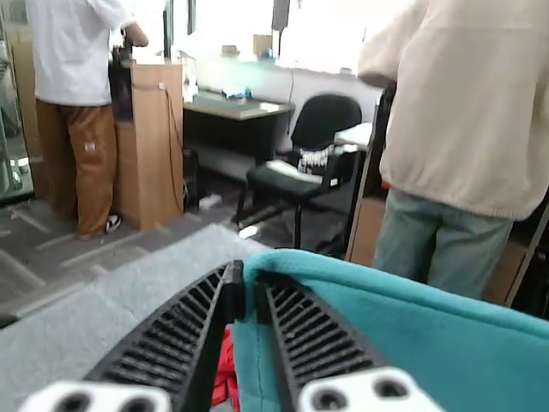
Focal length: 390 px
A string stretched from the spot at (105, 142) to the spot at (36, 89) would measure 1.2 feet.
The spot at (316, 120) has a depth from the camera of 7.9 feet.
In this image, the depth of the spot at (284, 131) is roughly 8.6 feet.
